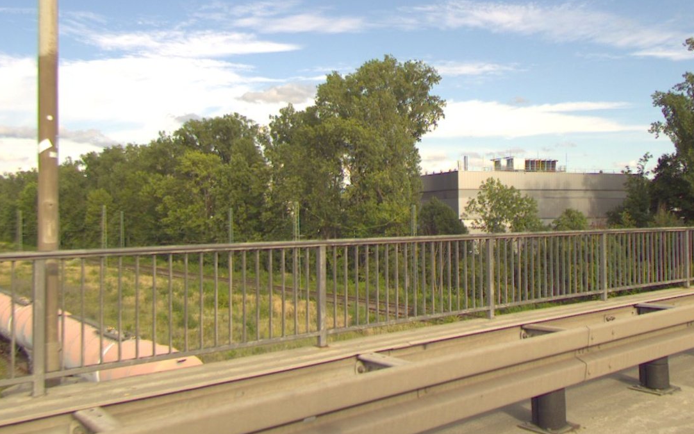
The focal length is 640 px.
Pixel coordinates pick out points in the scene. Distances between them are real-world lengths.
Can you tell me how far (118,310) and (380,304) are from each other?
88.7 feet

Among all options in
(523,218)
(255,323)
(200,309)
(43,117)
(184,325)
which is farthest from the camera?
(523,218)

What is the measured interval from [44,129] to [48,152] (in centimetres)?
17

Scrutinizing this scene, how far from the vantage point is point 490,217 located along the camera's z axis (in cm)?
7310

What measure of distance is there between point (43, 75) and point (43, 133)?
0.43 meters

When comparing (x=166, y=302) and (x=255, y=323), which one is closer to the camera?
(x=255, y=323)

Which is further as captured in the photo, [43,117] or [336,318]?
[336,318]

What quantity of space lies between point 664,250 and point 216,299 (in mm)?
60939

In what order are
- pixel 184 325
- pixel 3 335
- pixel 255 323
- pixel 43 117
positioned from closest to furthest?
pixel 43 117
pixel 3 335
pixel 255 323
pixel 184 325

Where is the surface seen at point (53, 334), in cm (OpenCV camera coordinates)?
(-1650, 636, 3651)

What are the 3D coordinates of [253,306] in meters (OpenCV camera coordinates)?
(-8.97, 8.22, 61.71)

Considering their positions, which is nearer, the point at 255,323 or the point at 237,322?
the point at 255,323

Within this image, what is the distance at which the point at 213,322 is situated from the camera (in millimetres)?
55963

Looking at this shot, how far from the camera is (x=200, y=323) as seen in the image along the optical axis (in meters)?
58.0

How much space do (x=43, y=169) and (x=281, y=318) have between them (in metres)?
54.0

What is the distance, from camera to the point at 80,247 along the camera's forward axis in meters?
4.73

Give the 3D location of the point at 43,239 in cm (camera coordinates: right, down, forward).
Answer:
(-223, 16, 476)

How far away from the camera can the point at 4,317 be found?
148 ft

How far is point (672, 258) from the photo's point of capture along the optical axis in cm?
1017

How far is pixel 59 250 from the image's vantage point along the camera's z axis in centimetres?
463

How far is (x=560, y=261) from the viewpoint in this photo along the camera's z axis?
8383mm

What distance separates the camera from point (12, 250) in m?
4.43

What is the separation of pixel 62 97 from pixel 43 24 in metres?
0.53
